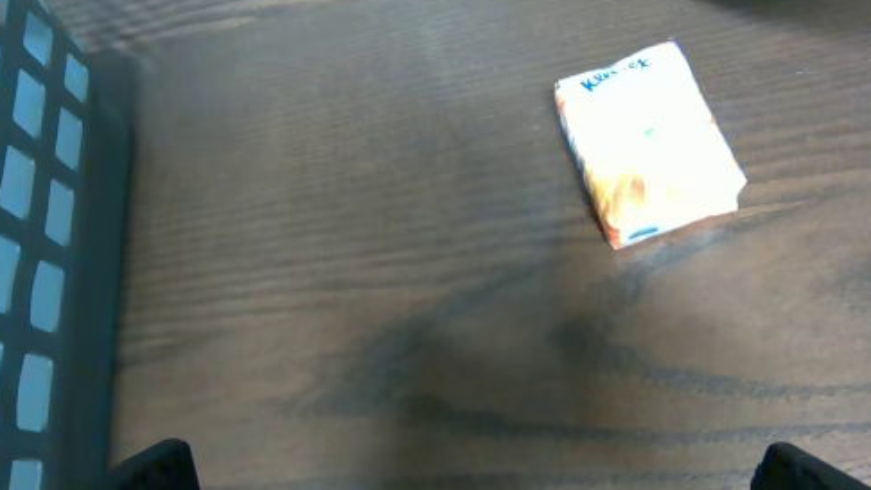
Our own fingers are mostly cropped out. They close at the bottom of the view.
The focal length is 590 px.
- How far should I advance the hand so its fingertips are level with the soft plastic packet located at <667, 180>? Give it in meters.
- 0.146 meters
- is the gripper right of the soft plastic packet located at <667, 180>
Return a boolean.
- False
